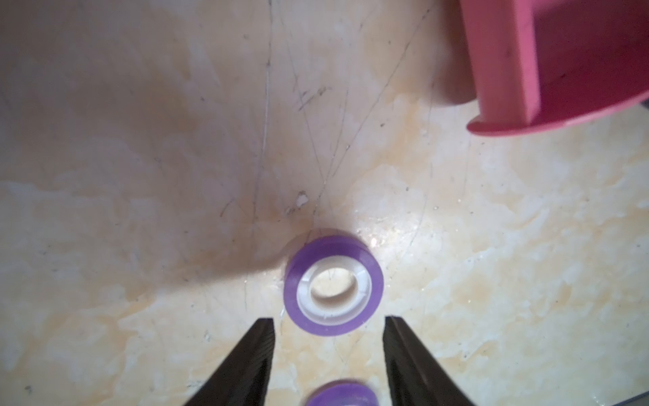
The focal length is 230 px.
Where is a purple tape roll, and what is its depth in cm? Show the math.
Pixel: (334, 251)
Edge pixels: (289, 316), (372, 256)
Apparent size = √((372 − 289)² + (316 − 256)²) = 102 px
Physical size ≈ 5.3 cm
Distance from the camera = focal length × physical size ÷ apparent size = 230 × 5.3 ÷ 102 = 12.0 cm
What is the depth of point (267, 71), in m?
0.094
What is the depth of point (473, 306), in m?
0.146
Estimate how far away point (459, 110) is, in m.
0.110
